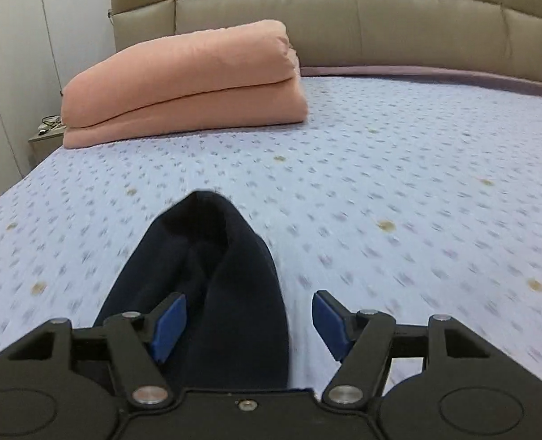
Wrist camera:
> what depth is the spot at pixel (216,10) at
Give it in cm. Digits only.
95.4
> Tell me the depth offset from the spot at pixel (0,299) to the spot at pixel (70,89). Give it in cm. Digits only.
34.7
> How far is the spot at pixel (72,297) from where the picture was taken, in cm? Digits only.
27.7
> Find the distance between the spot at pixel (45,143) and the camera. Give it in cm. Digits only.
113.2
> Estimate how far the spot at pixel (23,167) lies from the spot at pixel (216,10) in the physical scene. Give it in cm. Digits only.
111.0
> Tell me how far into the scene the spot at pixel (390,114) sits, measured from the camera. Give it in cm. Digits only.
62.0
